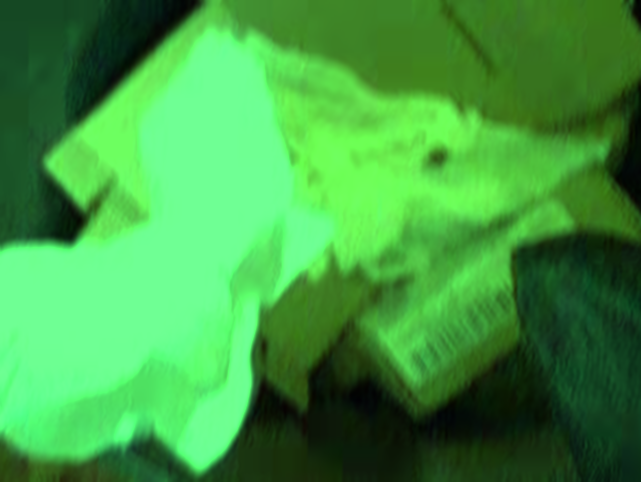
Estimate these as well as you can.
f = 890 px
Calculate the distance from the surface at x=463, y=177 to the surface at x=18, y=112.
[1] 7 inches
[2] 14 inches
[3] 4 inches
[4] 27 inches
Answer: 1
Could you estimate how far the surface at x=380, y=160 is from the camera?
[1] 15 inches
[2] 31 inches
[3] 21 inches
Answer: 1
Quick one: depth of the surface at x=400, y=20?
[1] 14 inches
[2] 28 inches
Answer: 1
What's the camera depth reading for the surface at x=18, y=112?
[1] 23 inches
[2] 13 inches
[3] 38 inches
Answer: 2
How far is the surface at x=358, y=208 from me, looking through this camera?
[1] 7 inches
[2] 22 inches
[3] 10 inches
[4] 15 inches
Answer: 4
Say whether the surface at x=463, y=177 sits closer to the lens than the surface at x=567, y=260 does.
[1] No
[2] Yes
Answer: 1
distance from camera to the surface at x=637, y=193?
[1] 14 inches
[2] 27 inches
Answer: 1
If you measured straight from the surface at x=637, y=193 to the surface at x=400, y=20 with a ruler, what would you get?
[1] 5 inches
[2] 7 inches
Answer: 1
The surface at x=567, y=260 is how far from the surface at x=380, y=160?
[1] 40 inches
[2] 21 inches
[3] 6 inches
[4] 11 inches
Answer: 4
